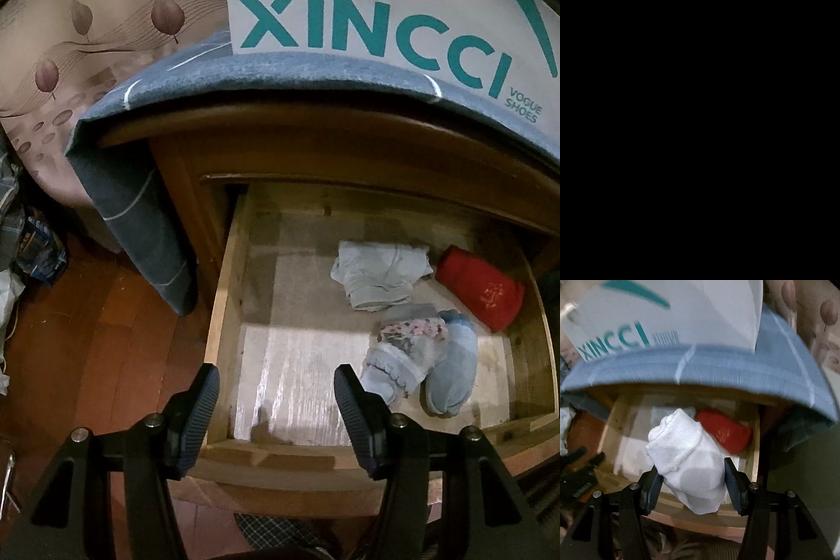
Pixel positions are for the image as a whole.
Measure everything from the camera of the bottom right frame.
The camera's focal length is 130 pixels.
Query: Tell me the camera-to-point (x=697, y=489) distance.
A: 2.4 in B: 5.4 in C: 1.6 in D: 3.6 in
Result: D
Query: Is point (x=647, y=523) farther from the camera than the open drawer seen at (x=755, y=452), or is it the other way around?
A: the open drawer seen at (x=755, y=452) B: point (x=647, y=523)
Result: B
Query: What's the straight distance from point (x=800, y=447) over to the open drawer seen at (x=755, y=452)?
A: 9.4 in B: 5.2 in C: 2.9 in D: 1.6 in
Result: B
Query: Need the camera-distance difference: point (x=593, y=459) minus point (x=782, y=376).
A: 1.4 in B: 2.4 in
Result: B
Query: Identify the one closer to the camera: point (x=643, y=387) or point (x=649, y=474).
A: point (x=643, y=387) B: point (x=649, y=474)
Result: B
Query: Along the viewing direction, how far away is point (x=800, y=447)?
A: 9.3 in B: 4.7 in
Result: A
